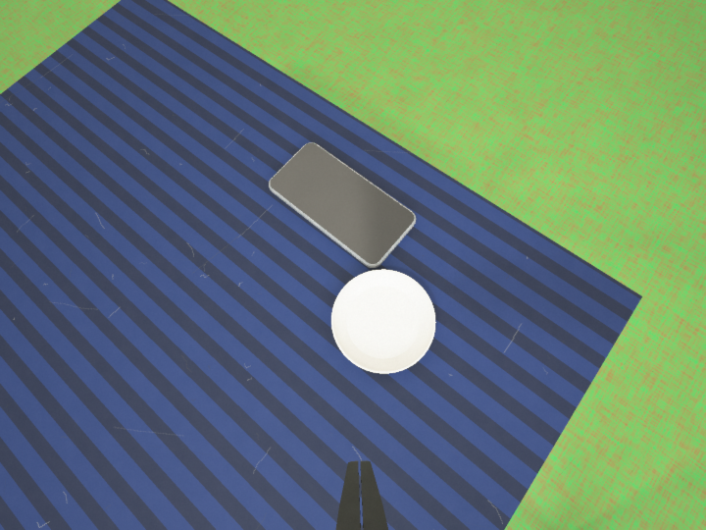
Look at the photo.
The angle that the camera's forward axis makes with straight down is 18°.
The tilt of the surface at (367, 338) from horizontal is 0°.
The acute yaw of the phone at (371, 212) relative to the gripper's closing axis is 43°.
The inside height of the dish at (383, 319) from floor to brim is 1.1 cm.
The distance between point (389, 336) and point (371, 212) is 12.5 cm.
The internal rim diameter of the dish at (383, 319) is 9.1 cm.
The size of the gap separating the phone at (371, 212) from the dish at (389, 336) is 0.9 cm.
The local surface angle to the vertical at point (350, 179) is 90°.
